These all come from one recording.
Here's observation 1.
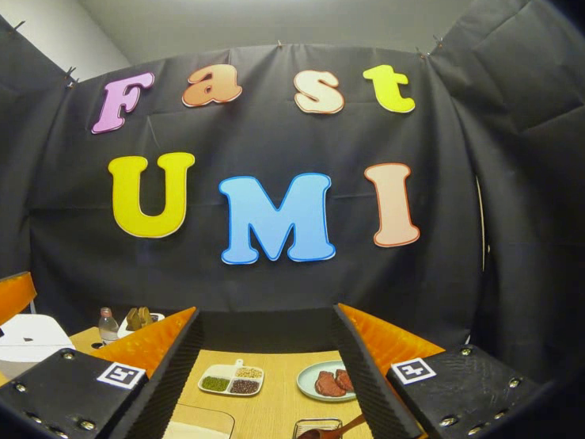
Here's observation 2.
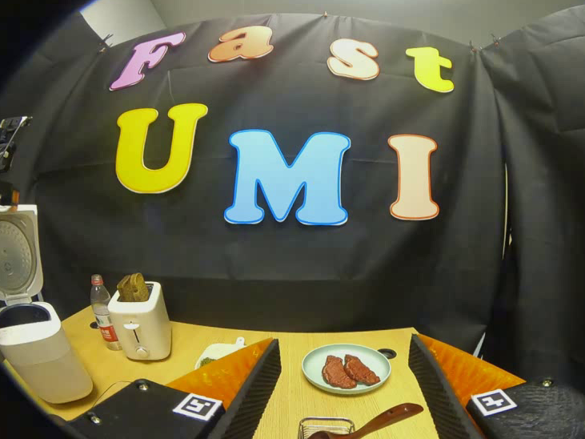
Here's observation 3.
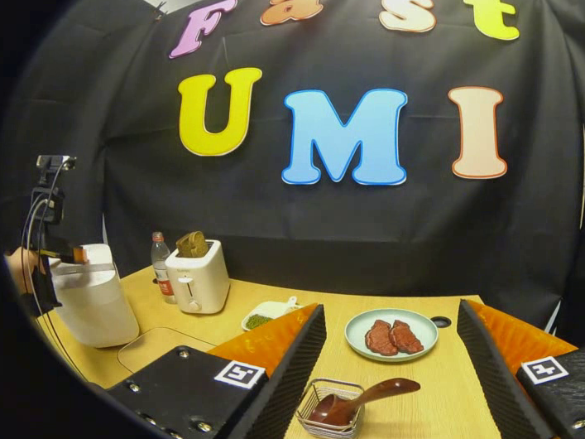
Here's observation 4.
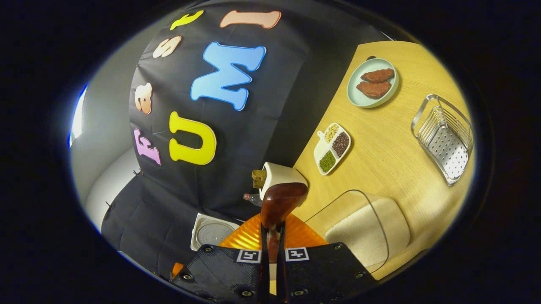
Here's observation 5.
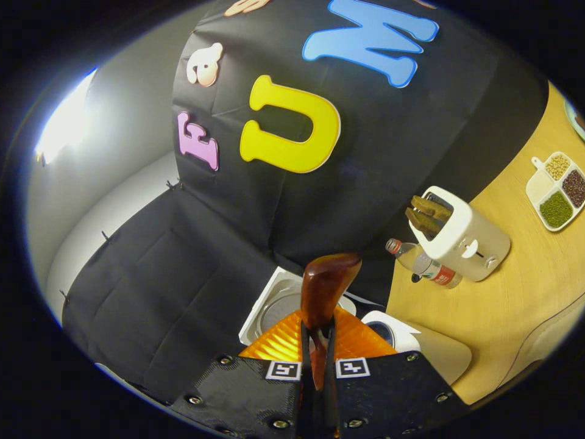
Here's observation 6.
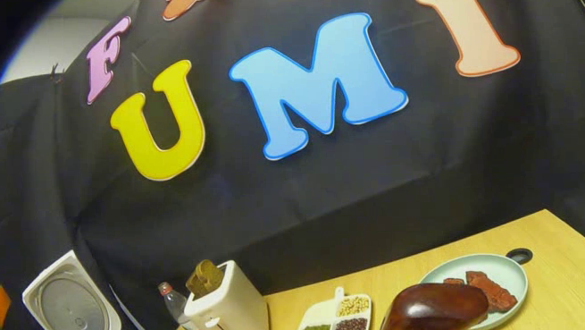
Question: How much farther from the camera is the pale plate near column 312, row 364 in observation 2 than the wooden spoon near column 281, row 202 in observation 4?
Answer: 429 mm

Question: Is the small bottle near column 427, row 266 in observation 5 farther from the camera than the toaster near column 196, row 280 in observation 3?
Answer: No

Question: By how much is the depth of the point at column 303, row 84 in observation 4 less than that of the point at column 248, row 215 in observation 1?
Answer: 320 mm

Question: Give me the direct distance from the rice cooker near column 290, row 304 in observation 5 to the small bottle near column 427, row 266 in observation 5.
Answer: 315 mm

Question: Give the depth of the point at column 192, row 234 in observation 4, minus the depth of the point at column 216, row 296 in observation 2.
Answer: -311 mm

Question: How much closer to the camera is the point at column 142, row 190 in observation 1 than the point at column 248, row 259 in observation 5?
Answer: 216 mm

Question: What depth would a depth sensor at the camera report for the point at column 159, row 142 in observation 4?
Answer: 717 mm

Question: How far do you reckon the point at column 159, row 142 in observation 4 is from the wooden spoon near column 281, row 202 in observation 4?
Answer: 1025 mm

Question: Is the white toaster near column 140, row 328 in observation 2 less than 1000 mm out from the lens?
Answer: Yes

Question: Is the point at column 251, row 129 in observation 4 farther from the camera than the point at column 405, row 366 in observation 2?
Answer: Yes

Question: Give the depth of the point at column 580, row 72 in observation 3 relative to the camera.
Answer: 300 mm

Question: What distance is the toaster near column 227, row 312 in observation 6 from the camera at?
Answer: 500 mm

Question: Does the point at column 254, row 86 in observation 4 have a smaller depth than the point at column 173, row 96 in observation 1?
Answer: Yes

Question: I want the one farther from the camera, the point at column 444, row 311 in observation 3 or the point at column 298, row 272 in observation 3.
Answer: The point at column 298, row 272 in observation 3

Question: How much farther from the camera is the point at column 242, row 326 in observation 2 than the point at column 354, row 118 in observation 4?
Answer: 375 mm

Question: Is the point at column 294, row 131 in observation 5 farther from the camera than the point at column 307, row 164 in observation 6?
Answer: No

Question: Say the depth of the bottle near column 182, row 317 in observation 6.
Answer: 539 mm

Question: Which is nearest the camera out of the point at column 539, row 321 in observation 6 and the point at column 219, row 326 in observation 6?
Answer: The point at column 539, row 321 in observation 6

